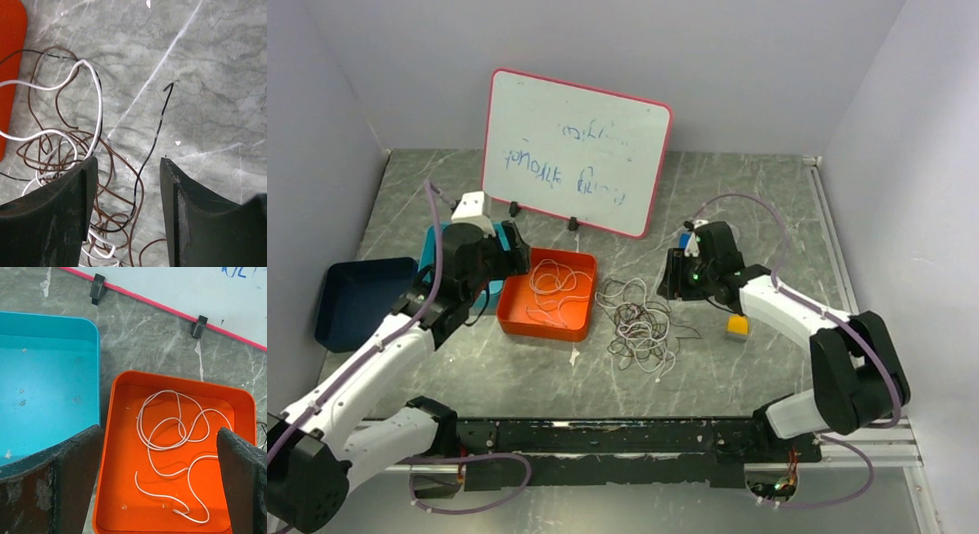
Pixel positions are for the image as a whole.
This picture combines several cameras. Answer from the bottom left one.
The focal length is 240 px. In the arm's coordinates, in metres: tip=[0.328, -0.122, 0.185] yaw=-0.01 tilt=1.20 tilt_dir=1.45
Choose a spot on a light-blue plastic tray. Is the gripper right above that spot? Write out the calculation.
Light-blue plastic tray: at (17, 378)
Where the gripper would land: (126, 453)
Error right in the image ≈ -0.142 m
Error up in the image ≈ 0.086 m
Image right, in the arm's axes = (cos(yaw), sin(yaw)) = (cos(-0.01), sin(-0.01)) = (1.000, -0.010)
Image up, in the arm's axes = (-sin(yaw), cos(yaw)) = (0.010, 1.000)
Move = error right × image right + error up × image up = -0.142 × (1.000, -0.010) + 0.086 × (0.010, 1.000) = (-0.141, 0.087) m
Goal = tip + move = (0.328, -0.122) + (-0.141, 0.087) = (0.187, -0.035) m
Distance to move = √((-0.141)² + 0.087²) = 0.166 m
Lined up (within 0.02 m)? 0.166 ≥ 0.02, so no
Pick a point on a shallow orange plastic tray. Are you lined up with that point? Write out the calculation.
Shallow orange plastic tray: at (120, 489)
Where the gripper would land: (126, 453)
Error right in the image ≈ -0.006 m
Error up in the image ≈ -0.044 m
Image right, in the arm's axes = (cos(yaw), sin(yaw)) = (cos(-0.01), sin(-0.01)) = (1.000, -0.010)
Image up, in the arm's axes = (-sin(yaw), cos(yaw)) = (0.010, 1.000)
Move = error right × image right + error up × image up = -0.006 × (1.000, -0.010) + (-0.044) × (0.010, 1.000) = (-0.006, -0.044) m
Goal = tip + move = (0.328, -0.122) + (-0.006, -0.044) = (0.322, -0.166) m
Distance to move = √((-0.006)² + (-0.044)²) = 0.044 m
Lined up (within 0.02 m)? 0.044 ≥ 0.02, so no
